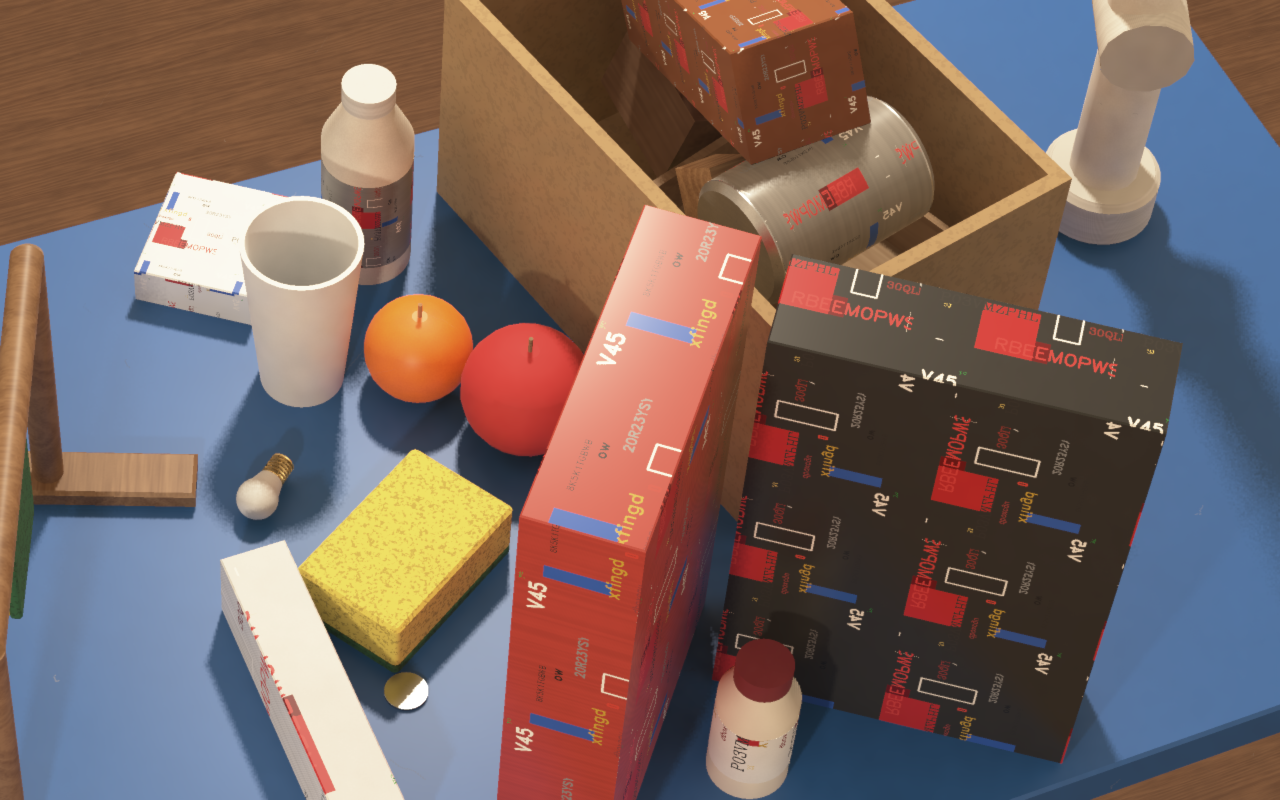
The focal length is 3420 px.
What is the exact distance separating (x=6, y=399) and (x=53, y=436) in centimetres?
17.4

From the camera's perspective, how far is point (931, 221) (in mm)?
1912

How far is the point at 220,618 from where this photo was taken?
71.62 inches

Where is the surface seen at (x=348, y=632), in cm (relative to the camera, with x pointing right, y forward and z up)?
(-15.4, 180.5, -12.3)

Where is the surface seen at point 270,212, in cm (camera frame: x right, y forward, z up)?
(-20.0, 185.5, 10.2)

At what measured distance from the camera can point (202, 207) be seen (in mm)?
1964

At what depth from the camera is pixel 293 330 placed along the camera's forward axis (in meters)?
1.849

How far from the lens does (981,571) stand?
5.550ft

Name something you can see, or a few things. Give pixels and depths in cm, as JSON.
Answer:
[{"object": "box", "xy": [199, 248], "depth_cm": 194.5}]

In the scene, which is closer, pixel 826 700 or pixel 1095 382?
pixel 1095 382

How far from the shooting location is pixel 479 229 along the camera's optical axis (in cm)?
199.4

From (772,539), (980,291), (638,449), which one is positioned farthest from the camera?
(980,291)

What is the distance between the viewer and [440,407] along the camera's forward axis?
1919 mm

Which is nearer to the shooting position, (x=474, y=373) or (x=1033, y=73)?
(x=474, y=373)

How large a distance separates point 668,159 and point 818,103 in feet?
0.533

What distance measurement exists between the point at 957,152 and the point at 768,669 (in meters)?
0.347

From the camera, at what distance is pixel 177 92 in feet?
10.090

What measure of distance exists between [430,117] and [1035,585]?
1483 mm
